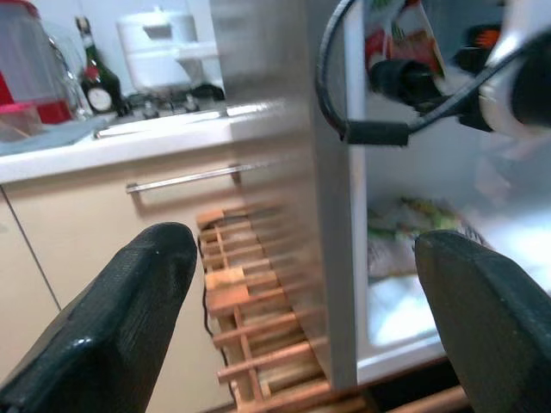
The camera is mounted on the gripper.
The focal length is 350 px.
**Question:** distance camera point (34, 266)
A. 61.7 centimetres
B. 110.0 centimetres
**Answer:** A

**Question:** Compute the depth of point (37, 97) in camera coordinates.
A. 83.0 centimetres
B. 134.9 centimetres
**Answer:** A

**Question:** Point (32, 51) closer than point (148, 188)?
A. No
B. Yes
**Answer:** A

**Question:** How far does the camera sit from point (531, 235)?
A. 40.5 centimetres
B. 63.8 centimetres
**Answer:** A

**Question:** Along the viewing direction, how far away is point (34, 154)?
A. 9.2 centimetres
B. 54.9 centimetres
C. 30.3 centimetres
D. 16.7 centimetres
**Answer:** B

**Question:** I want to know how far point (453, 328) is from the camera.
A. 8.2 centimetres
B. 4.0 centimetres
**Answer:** A

